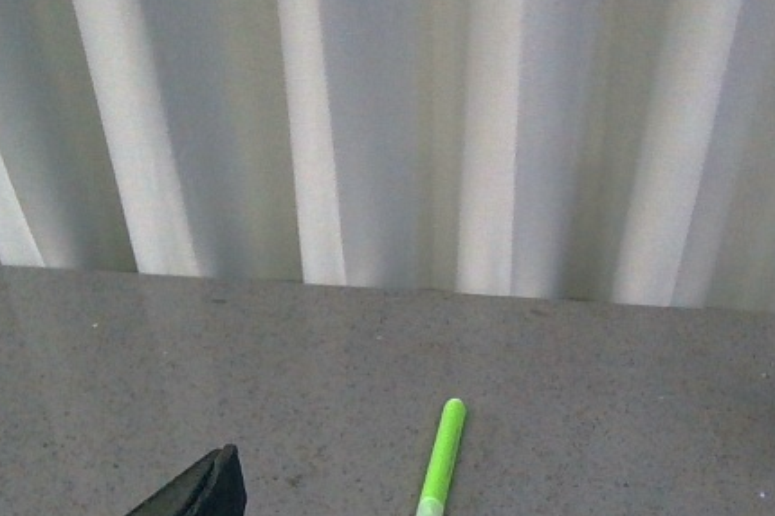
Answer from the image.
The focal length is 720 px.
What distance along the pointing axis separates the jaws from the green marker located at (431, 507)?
Around 9 inches forward.

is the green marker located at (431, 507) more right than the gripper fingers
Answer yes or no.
no

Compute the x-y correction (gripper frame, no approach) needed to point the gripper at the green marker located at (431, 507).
You'd move 1 inch left and 9 inches down.

